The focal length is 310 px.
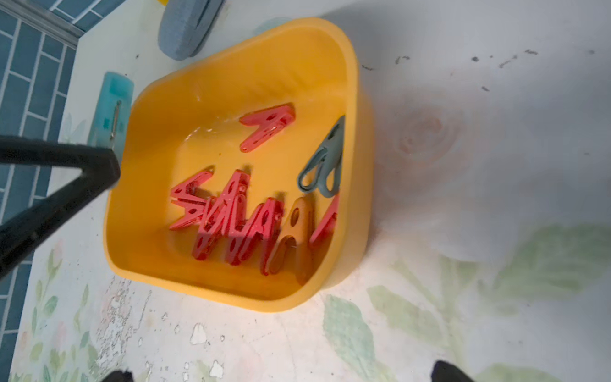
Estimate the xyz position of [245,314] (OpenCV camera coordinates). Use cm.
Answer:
(-5.0, 9.7, 25.2)

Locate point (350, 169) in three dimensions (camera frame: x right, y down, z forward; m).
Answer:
(0.021, -0.009, 0.156)

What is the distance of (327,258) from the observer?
15.2 centimetres

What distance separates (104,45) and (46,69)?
0.20 meters

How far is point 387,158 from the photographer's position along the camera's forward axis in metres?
0.22

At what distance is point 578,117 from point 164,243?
0.33 metres

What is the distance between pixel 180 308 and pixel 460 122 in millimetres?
278

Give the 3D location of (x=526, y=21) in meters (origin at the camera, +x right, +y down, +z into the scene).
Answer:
(0.125, -0.090, 0.196)

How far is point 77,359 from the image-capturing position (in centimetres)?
37.3

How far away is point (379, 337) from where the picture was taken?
0.644 feet

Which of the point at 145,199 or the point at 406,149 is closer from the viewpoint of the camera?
the point at 406,149

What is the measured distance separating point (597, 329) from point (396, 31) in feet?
0.65

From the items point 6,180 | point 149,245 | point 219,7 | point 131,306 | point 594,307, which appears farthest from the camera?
point 6,180

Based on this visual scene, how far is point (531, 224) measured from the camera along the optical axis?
0.17 m

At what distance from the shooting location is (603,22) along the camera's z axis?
0.18 meters

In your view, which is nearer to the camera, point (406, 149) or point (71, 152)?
point (71, 152)

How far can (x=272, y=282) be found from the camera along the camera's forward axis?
0.23 meters

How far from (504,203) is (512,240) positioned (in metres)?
0.02

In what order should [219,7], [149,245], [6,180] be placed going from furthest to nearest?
[6,180]
[219,7]
[149,245]

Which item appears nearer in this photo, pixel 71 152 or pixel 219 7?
pixel 71 152

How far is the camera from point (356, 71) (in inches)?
6.57

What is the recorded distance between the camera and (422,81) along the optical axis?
8.60 inches

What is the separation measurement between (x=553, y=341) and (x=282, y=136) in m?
0.21
